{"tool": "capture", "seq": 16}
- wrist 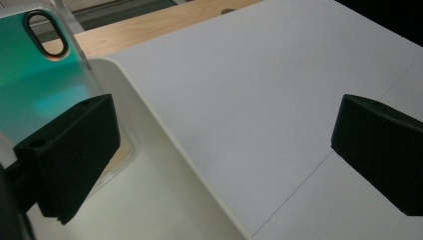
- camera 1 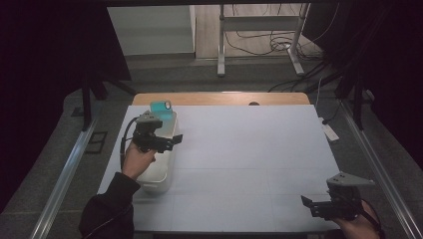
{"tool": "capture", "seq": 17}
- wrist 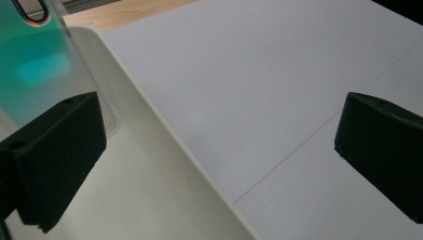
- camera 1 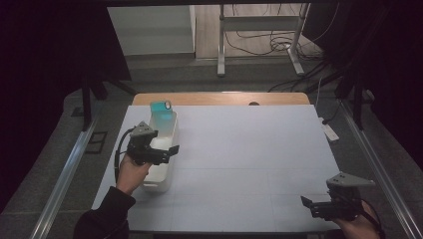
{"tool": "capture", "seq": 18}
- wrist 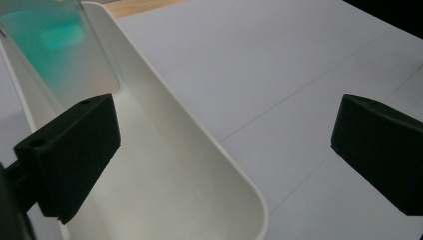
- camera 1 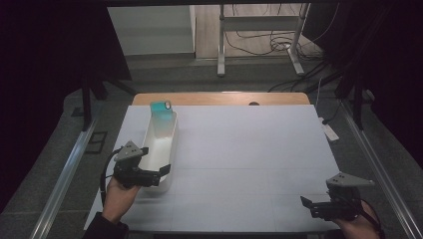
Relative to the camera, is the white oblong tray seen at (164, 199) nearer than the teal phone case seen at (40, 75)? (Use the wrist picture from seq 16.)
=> No.
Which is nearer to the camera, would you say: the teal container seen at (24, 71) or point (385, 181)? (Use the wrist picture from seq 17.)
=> Point (385, 181).
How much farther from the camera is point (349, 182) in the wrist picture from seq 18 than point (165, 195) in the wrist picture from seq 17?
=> 35 mm.
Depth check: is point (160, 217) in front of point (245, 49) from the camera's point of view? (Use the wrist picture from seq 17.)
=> Yes.
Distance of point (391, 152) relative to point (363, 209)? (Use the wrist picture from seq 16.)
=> ~213 mm.
